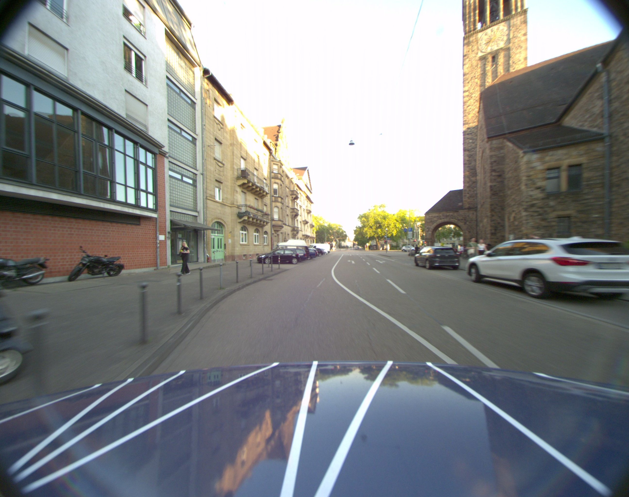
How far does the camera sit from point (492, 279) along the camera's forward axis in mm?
7555

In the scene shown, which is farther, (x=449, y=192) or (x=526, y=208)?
(x=449, y=192)

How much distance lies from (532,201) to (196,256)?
22.7 metres

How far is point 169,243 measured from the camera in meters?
14.1

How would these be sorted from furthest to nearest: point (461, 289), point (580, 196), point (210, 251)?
point (210, 251) → point (580, 196) → point (461, 289)

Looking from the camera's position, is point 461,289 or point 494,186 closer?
point 461,289

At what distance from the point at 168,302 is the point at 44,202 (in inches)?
253

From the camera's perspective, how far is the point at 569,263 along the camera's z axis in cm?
521

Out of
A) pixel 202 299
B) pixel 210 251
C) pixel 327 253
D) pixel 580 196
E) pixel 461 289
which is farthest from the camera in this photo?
pixel 327 253

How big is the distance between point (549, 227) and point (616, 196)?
2610 mm

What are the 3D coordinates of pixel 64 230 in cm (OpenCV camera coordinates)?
(-1014, -82, 893)

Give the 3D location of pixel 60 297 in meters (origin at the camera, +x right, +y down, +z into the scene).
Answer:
(-7.82, 1.44, 6.76)

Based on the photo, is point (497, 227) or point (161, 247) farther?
point (497, 227)

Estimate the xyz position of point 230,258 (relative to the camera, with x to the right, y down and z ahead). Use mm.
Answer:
(-8182, 751, 21316)

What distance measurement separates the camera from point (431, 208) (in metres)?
36.6

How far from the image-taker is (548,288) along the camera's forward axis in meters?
5.46

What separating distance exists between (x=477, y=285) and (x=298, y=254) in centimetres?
1531

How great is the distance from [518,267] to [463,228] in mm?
32258

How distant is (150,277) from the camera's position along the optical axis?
10.8m

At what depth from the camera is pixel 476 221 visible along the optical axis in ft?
108

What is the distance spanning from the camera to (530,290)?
19.8ft

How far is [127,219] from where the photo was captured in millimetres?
11504

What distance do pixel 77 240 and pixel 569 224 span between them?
80.4 ft
